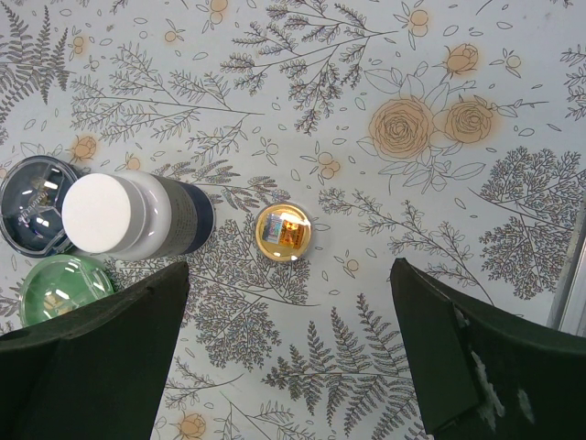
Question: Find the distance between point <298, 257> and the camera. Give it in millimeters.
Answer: About 239 mm

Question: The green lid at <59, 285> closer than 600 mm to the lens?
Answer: Yes

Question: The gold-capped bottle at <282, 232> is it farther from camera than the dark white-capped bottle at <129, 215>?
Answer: Yes

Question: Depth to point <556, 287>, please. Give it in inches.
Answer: About 8.2 in

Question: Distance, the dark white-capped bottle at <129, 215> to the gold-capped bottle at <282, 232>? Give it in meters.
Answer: About 0.092 m

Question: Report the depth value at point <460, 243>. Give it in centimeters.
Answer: About 22.0 cm

